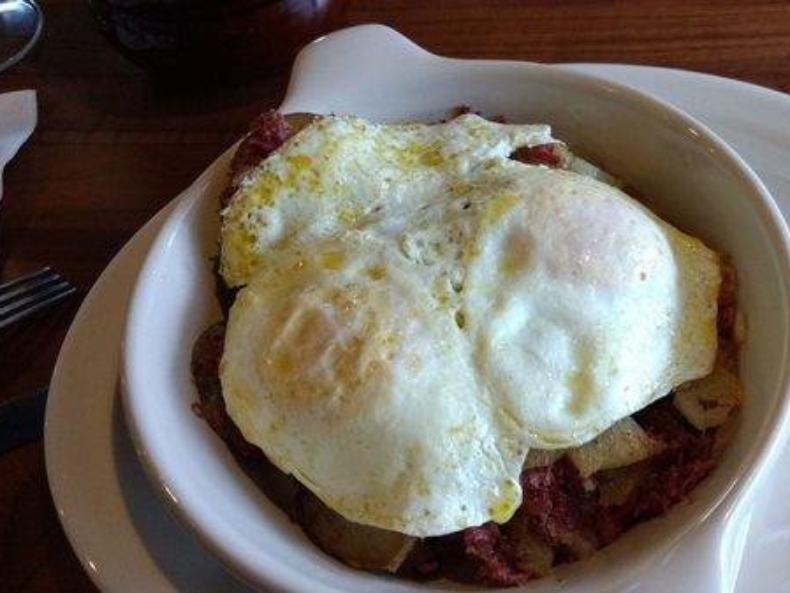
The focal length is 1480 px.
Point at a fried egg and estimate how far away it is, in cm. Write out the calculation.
Position in the image: (446, 315)
Edge pixels: (227, 322), (713, 305)
Span in the image = √((713 - 227)² + (322 - 305)²) = 486 px
True span ≈ 11.1 cm
Distance = focal length × true span / span in the image = 1480 × 11.1 / 486 = 33.8 cm
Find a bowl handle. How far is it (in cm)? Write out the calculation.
Position in the image: (349, 64)
Edge pixels: (287, 88), (414, 43)
Span in the image = √((414 - 287)² + (88 - 43)²) = 135 px
True span ≈ 3.7 cm
Distance = focal length × true span / span in the image = 1480 × 3.7 / 135 = 40.6 cm
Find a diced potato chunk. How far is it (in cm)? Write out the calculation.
Position in the image: (352, 537)
Edge pixels: (298, 512), (403, 560)
Span in the image = √((403 - 298)² + (560 - 512)²) = 115 px
True span ≈ 2.6 cm
Distance = focal length × true span / span in the image = 1480 × 2.6 / 115 = 33.5 cm
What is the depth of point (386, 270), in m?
0.342
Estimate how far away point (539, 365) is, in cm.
33.3
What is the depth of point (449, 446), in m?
0.323
